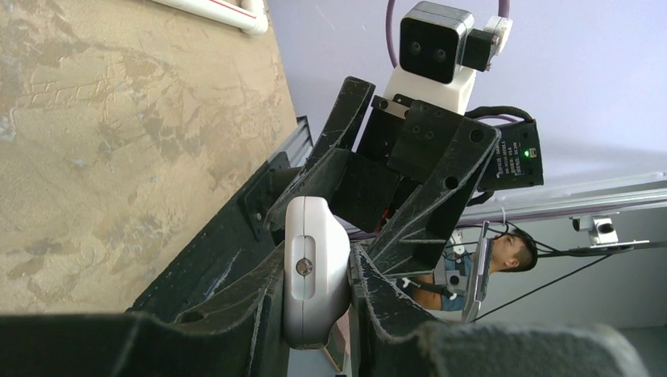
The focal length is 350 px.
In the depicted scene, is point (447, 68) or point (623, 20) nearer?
point (447, 68)

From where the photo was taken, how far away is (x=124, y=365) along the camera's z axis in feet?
0.11

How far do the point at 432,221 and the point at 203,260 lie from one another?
0.25 meters

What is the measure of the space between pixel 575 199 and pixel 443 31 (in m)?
0.73

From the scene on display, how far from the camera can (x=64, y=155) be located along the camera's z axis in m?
0.23

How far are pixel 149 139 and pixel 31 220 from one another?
0.12 m

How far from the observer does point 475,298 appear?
2.319 ft

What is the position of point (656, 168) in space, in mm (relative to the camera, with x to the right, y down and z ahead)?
(709, -43, 736)

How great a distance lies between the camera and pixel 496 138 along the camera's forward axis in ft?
0.66

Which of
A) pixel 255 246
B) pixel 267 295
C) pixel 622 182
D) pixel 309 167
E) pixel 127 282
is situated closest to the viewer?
pixel 267 295

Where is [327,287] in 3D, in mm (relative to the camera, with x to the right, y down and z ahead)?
(-2, 31, 107)

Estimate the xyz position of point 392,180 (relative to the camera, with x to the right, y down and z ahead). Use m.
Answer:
(0.042, -0.005, 0.243)

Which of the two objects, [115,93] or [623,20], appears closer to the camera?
[115,93]

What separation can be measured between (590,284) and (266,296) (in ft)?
11.59

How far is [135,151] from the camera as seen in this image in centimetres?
28.7

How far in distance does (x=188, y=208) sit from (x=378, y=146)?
20.4 cm

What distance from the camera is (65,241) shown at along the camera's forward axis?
0.720ft

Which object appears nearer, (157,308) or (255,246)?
(157,308)

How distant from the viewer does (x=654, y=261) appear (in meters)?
2.61

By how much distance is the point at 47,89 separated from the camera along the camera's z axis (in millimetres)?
222

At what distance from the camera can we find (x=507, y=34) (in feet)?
0.73

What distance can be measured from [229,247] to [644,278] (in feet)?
11.61

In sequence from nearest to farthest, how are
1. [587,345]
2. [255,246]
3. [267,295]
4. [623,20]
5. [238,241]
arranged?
1. [587,345]
2. [267,295]
3. [238,241]
4. [255,246]
5. [623,20]
